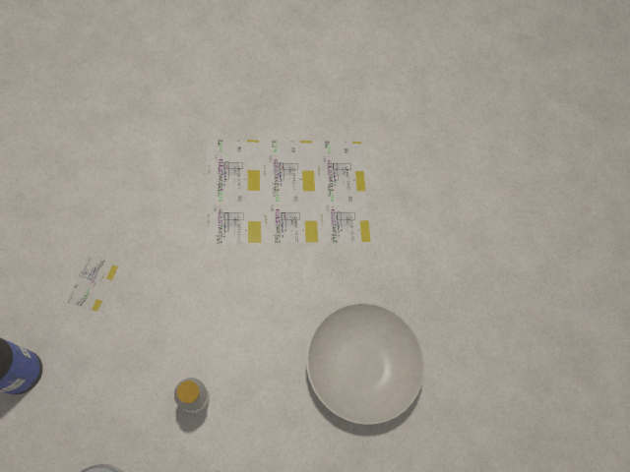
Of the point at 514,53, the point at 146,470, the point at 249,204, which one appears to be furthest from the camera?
the point at 514,53

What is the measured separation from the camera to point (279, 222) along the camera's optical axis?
986 mm

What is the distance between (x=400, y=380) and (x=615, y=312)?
1.443ft

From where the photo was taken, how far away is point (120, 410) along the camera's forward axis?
2.764 ft

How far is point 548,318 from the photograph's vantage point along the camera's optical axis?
0.984 meters

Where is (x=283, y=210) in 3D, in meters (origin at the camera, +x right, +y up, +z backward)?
(-0.057, 0.046, -0.996)

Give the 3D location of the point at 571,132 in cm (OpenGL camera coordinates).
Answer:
(53.7, 21.7, -114.0)

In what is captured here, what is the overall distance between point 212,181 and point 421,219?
397 mm

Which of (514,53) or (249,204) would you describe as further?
(514,53)

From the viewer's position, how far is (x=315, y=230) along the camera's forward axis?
98.9cm

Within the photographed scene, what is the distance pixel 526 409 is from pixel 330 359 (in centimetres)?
34.4

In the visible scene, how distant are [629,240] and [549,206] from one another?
16.7 centimetres

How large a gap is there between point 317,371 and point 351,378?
0.063 m

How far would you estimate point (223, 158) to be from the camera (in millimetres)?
1018

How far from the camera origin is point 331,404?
33.44 inches

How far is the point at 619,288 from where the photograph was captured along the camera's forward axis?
3.356ft

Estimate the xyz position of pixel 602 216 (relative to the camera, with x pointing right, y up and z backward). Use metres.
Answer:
(0.569, 0.038, -1.075)

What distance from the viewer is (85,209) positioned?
3.118 feet

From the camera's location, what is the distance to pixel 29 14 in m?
1.080

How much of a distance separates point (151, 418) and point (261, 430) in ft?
0.563

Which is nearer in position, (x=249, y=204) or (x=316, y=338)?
(x=316, y=338)

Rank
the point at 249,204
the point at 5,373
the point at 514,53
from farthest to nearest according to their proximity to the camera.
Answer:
the point at 514,53, the point at 249,204, the point at 5,373

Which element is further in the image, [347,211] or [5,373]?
[347,211]
